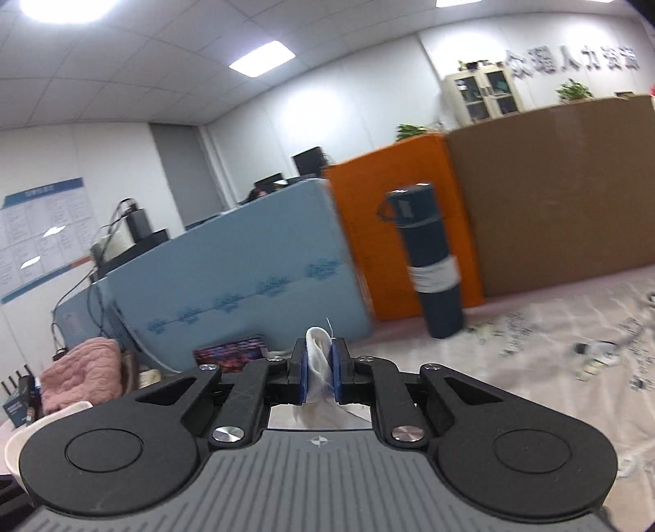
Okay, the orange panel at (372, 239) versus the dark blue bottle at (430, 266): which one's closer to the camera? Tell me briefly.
I'd say the dark blue bottle.

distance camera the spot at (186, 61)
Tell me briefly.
Roughly 212.6 centimetres.

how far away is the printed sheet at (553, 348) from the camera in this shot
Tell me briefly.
Approximately 25.1 centimetres.

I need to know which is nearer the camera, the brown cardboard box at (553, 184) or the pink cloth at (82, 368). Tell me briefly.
The nearer one is the brown cardboard box.

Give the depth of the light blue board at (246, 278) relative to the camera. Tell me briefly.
It's about 48.0 centimetres away.

